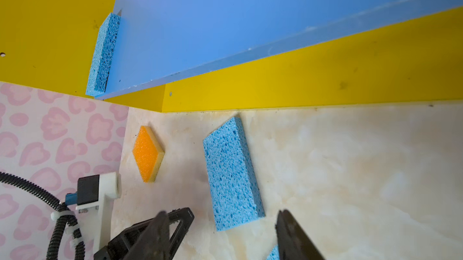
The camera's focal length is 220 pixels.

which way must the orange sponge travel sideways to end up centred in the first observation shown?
right
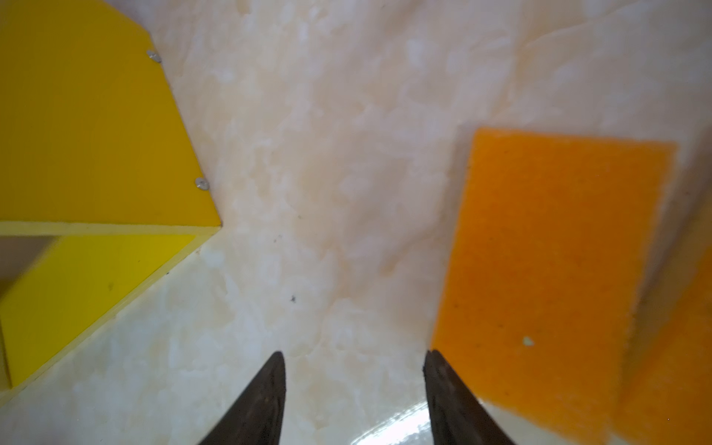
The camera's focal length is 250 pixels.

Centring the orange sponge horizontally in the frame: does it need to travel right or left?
left
